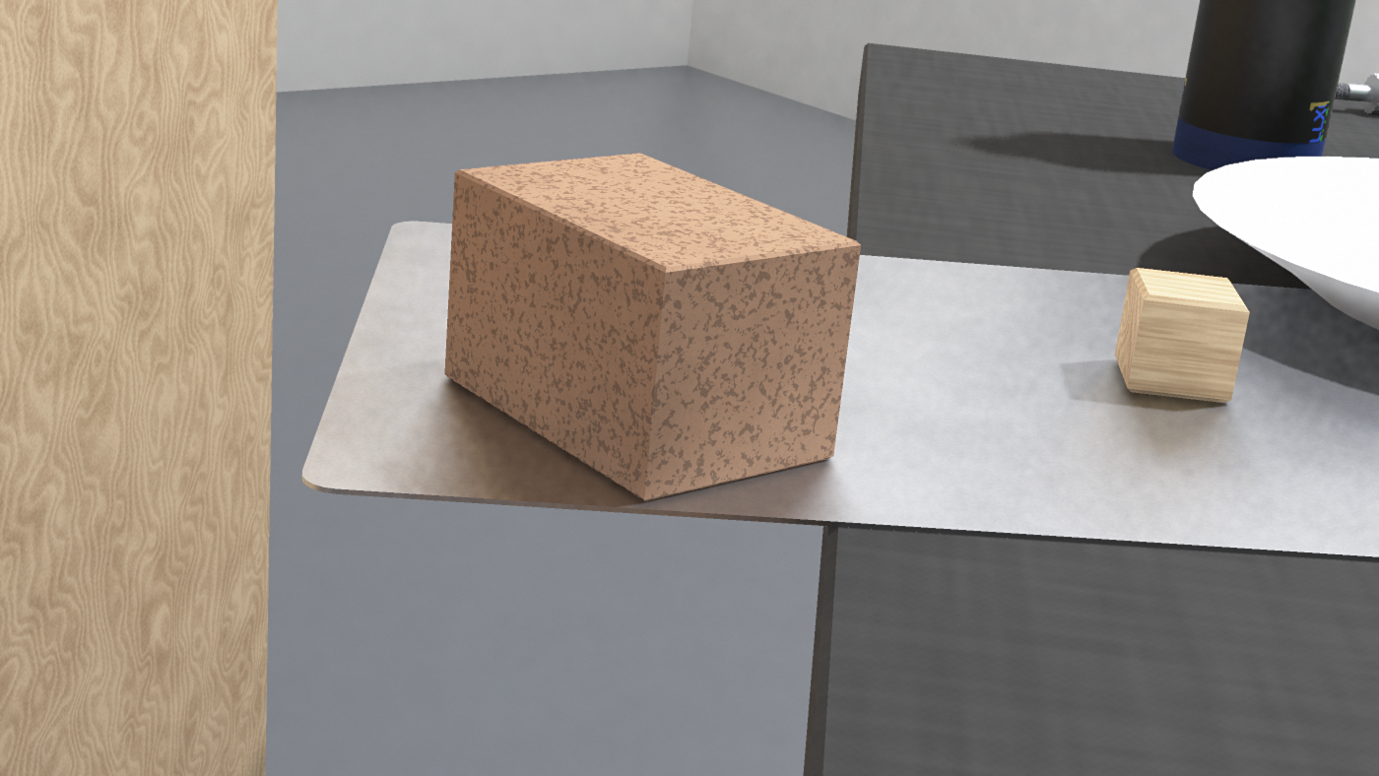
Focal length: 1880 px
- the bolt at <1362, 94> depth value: 89 centimetres
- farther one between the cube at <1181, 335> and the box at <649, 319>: The cube
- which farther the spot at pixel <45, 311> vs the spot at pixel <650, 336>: The spot at pixel <45, 311>
